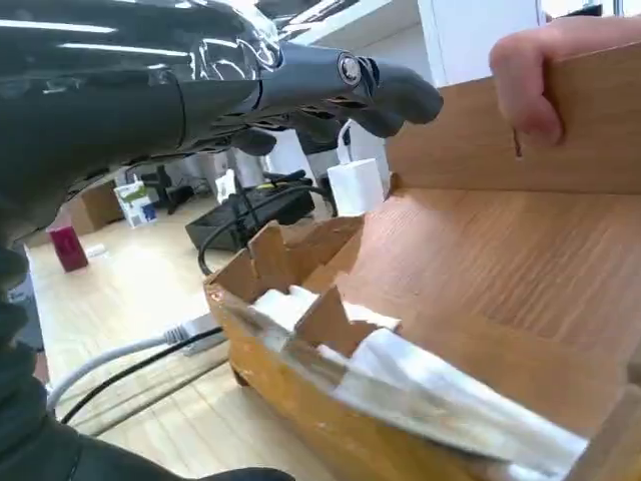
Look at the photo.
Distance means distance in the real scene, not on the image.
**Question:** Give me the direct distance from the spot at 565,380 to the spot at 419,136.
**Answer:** Approximately 14.4 cm.

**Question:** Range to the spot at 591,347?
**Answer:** Approximately 11.0 cm.

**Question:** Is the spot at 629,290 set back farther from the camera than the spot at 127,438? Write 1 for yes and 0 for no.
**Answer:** 0

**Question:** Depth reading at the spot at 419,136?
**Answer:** Approximately 22.0 cm.

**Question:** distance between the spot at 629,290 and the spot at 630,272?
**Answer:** Approximately 0.7 cm.

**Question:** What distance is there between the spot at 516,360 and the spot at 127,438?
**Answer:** Approximately 21.6 cm.

